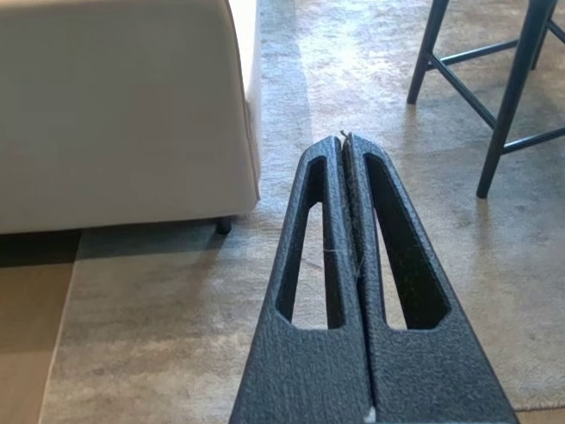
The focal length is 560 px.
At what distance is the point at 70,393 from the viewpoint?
108.7cm

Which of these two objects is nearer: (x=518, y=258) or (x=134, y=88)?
(x=134, y=88)

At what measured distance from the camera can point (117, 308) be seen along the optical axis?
119.0 centimetres

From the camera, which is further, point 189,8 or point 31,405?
point 31,405

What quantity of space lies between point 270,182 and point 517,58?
2.050ft

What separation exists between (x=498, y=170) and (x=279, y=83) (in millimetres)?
657

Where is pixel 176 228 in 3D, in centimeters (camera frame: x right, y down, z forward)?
(-24.5, 3.8, 130.5)

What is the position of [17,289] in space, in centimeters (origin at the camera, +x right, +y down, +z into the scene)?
(-58.0, 17.0, 124.4)

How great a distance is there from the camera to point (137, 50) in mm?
816

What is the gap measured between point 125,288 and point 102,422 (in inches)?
10.94

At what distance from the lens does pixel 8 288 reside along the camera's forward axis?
4.099 ft

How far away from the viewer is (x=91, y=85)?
865 millimetres

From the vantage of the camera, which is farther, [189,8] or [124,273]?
[124,273]

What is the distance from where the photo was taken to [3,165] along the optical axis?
0.99m

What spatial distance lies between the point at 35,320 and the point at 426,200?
0.90m

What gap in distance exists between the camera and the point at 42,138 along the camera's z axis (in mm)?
948

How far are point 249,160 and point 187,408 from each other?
1.552ft

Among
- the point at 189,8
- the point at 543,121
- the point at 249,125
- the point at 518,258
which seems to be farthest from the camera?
the point at 543,121

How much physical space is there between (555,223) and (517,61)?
0.39m

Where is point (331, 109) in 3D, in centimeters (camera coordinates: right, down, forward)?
(13.6, -28.5, 151.9)

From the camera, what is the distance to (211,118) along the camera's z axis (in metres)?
0.93

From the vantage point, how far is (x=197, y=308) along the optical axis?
117.6 centimetres

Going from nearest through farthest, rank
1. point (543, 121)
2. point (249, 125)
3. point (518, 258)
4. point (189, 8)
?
point (189, 8) < point (249, 125) < point (518, 258) < point (543, 121)
